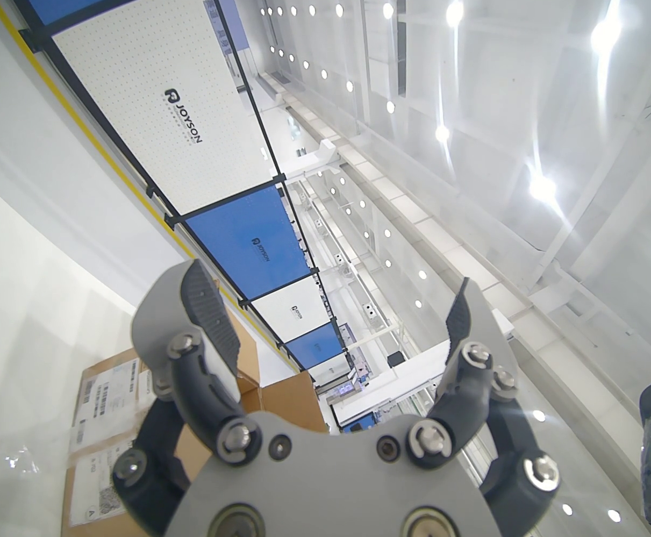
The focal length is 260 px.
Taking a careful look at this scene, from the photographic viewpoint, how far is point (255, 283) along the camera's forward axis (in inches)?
130.39

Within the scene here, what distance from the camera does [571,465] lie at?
4.022 m

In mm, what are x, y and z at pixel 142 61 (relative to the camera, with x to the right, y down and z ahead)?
(-1224, -1377, 1623)

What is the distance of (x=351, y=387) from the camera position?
5.798 m

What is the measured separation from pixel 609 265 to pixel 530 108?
2733 mm

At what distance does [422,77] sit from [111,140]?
18.640 feet

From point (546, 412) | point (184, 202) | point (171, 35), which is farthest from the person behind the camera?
point (546, 412)

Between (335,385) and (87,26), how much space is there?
20.512ft

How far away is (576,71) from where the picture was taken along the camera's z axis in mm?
2918

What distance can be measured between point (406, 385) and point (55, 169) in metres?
5.974

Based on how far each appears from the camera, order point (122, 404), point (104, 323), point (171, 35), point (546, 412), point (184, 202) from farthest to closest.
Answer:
point (546, 412) → point (184, 202) → point (171, 35) → point (104, 323) → point (122, 404)

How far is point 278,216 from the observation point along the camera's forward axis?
2.764 metres

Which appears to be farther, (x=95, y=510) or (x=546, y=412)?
(x=546, y=412)

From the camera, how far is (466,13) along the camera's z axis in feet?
12.316

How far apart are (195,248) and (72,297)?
253.3cm

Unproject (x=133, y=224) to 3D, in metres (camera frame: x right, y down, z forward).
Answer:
(-1.389, -0.318, 1.840)

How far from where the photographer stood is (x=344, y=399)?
5716 mm

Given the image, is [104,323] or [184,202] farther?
[184,202]

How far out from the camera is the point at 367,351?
598.1 centimetres

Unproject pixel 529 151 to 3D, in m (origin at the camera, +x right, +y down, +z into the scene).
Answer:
(3.407, -1.954, 4.010)

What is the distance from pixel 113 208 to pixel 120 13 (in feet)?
3.921

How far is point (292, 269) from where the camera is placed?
3.339m

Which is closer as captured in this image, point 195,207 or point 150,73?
point 150,73
